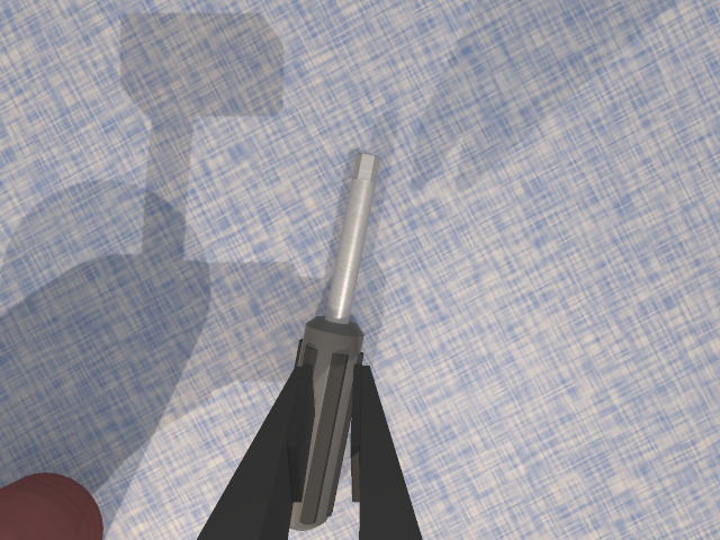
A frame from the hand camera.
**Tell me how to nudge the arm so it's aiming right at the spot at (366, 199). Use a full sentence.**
To center the spot at (366, 199) on the tool axis, the gripper moves 9 millimeters to the right and 39 millimeters up.

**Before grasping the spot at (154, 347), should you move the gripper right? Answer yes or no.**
no

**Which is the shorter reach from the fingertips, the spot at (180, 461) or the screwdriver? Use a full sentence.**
Checking the spot at (180, 461) against the screwdriver, the one nearer my gripper is the screwdriver.

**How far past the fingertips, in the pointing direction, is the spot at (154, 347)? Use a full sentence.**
In the pointing direction, the distance still to close between the jaws and the spot at (154, 347) is 60 millimeters.

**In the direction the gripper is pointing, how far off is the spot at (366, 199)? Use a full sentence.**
Along the tool axis, the spot at (366, 199) sits beyond the tool tip by 64 millimeters.

